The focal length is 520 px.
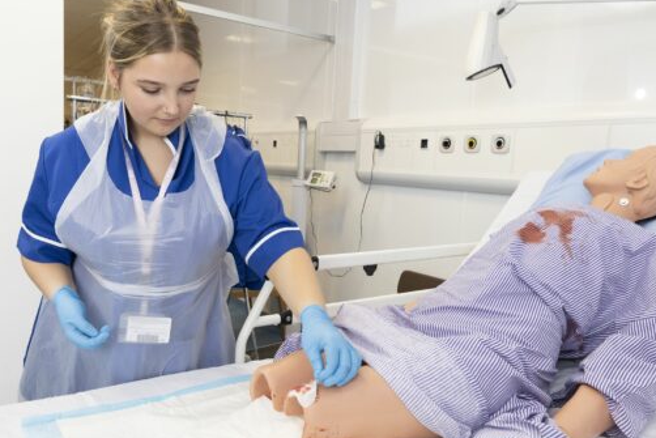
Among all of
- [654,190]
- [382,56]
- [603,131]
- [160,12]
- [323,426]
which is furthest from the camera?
[382,56]

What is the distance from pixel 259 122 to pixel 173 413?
3.27 meters

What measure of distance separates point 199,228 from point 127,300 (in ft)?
0.72

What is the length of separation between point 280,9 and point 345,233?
5.62 ft

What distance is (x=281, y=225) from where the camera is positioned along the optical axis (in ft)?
3.68

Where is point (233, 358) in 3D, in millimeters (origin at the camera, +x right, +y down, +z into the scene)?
(-239, 352, 1297)

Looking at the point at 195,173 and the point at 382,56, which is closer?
the point at 195,173

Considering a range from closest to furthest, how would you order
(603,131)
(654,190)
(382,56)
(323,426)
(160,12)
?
(323,426) < (160,12) < (654,190) < (603,131) < (382,56)

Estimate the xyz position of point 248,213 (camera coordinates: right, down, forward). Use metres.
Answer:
(-0.17, -0.01, 1.12)

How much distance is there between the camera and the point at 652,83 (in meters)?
1.76

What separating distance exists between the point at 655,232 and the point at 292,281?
947 millimetres

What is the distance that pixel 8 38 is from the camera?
1886mm

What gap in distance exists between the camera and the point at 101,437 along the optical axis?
804 mm

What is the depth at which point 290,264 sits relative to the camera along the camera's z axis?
107cm

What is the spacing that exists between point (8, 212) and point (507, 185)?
1.96 meters

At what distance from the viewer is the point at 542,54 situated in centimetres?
206

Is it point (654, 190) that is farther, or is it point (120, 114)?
point (654, 190)

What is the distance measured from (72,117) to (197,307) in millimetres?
2467

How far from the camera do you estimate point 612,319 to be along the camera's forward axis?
1.12 m

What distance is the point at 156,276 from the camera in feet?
3.51

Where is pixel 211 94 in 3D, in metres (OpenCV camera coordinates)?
(-1.08, -1.14, 4.69)

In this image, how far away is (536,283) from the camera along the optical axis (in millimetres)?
1064

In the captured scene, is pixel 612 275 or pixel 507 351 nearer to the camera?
pixel 507 351
